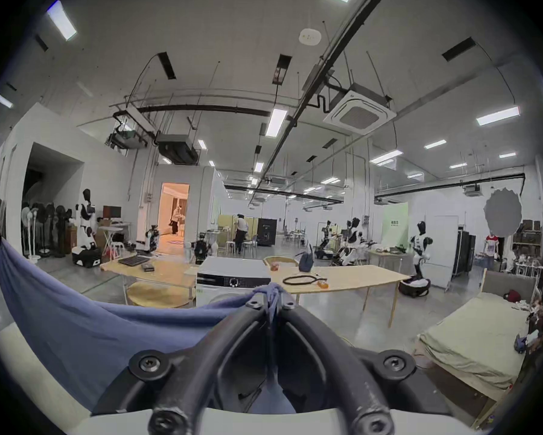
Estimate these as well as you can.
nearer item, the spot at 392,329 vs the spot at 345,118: The spot at 392,329.
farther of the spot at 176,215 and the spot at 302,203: The spot at 302,203.
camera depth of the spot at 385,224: 4.55 metres.
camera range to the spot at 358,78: 2.84 metres.
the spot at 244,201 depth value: 8.47 metres.
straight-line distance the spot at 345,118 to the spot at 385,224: 3.49 metres.
